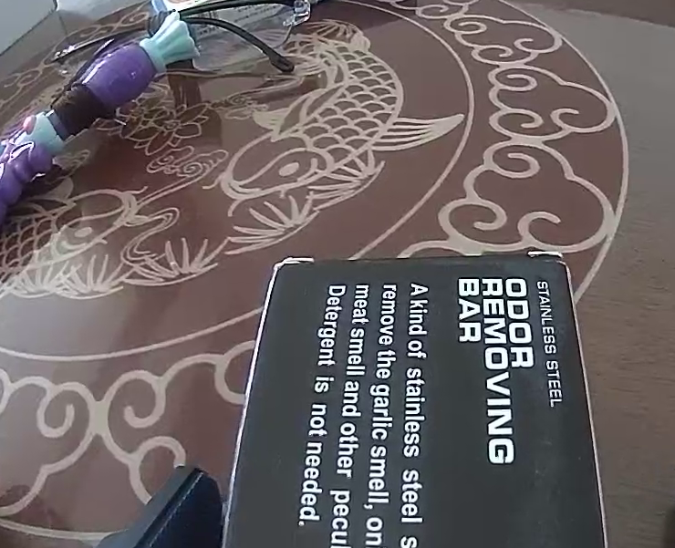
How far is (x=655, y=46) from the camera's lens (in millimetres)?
215

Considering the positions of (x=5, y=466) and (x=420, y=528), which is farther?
(x=5, y=466)

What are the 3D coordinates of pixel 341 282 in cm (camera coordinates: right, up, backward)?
(0.1, -0.2, -10.6)

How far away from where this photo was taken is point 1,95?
11.49 inches

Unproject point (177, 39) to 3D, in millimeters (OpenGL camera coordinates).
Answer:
(-69, 96, -212)

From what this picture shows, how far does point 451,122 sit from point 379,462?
0.458ft

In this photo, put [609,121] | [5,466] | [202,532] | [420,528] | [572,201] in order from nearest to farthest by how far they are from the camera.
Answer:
[420,528] → [202,532] → [5,466] → [572,201] → [609,121]

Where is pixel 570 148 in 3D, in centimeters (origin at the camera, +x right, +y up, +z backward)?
(7.6, 4.3, -17.3)

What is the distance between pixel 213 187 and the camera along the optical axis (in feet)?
0.61

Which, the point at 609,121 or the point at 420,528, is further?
the point at 609,121

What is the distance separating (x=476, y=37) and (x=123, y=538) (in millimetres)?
232

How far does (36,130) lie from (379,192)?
0.14 meters

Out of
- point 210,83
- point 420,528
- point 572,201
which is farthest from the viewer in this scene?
point 210,83

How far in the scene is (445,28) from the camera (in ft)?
0.79

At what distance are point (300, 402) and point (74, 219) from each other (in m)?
0.14

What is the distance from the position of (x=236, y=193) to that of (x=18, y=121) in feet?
0.56

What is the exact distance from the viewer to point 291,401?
9.2cm

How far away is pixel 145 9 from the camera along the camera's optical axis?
32.6 cm

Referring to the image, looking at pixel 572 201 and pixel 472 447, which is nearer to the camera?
pixel 472 447

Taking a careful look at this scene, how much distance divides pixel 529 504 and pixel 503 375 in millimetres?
22

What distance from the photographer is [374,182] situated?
175 millimetres

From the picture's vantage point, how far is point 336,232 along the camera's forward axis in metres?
0.16

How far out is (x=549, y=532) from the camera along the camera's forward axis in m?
0.07
